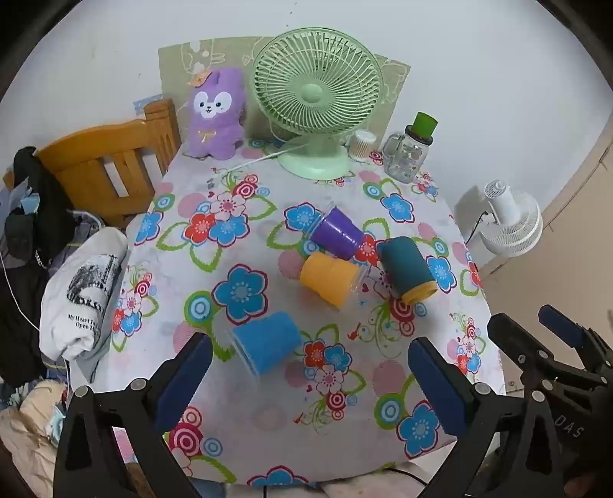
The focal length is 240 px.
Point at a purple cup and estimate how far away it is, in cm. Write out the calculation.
Pixel: (333, 230)
Endpoints: (318, 218), (357, 250)
Apparent span = sqrt((357 - 318)**2 + (250 - 218)**2) = 50 px
Actual span ~ 7.7 cm
Distance from the camera = focal length * actual span / apparent span = 240 * 7.7 / 50 = 37.0 cm
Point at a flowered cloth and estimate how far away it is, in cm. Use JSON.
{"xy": [220, 253], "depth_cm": 36.9}
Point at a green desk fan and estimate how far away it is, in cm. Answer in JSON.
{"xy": [318, 82], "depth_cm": 26.8}
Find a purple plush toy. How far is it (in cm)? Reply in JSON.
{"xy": [218, 102], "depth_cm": 38.4}
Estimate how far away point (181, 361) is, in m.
0.08
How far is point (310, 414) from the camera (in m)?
0.27
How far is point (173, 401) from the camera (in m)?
0.07
